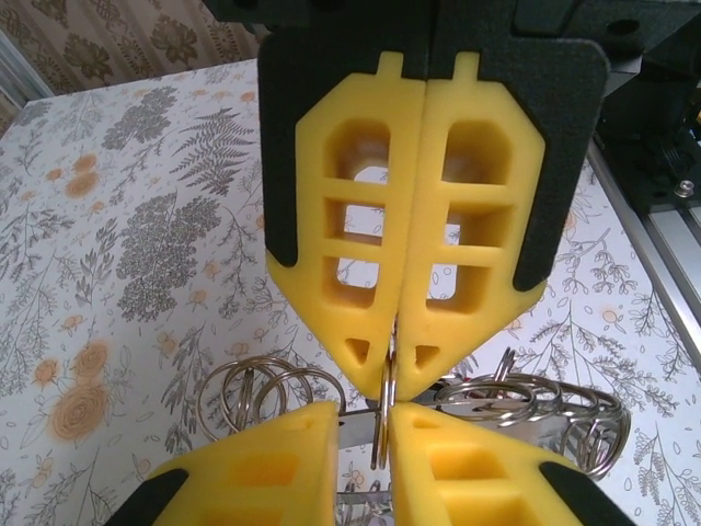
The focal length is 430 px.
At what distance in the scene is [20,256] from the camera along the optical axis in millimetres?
437

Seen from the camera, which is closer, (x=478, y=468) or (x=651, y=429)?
(x=478, y=468)

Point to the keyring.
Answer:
[383, 432]

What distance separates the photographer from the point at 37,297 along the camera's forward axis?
399 millimetres

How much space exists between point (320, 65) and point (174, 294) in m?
0.344

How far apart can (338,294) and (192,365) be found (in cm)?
28.0

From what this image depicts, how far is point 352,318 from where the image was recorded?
8.5 cm

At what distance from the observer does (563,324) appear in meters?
0.297

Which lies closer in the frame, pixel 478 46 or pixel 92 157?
pixel 478 46

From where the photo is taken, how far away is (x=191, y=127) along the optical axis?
51.9cm

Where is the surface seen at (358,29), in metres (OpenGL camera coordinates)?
(0.001, 0.037, -0.067)

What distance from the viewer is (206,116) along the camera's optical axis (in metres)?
0.528

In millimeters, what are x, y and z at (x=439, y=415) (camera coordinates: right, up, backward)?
(16, -29, -81)

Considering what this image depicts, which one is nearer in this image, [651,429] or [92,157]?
[651,429]

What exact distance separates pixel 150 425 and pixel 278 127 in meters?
0.302

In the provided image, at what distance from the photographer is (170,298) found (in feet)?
1.217

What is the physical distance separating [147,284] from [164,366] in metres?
0.090

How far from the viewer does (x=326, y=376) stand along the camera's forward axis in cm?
29.1
